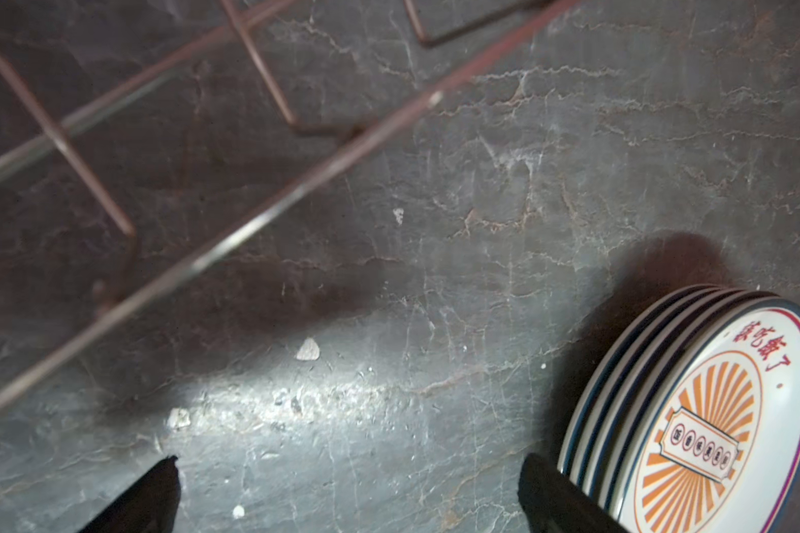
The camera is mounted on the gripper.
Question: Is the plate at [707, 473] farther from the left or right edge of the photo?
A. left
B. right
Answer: A

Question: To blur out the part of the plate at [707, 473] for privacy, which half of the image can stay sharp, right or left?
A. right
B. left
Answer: B

